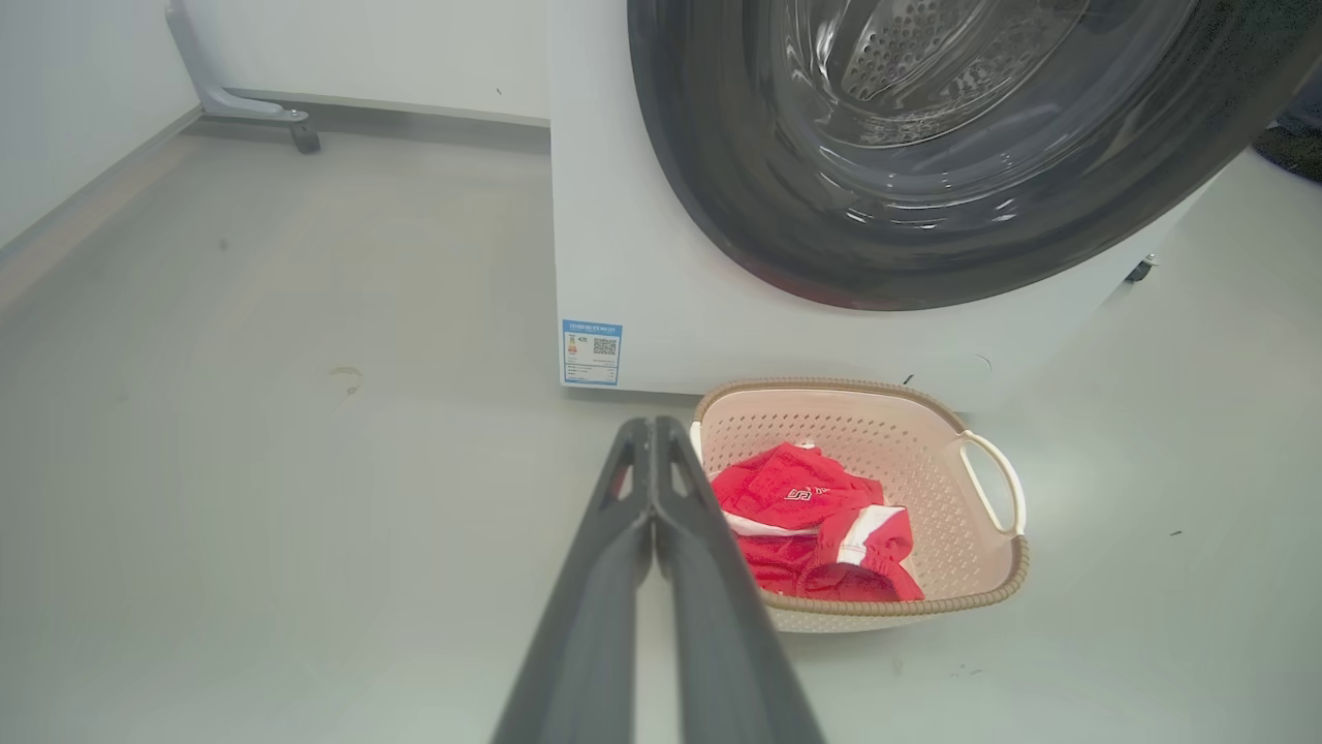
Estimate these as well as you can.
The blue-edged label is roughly 2.6 inches across.
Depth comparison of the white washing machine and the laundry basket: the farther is the laundry basket.
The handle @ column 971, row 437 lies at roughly 20.4 inches from the camera.
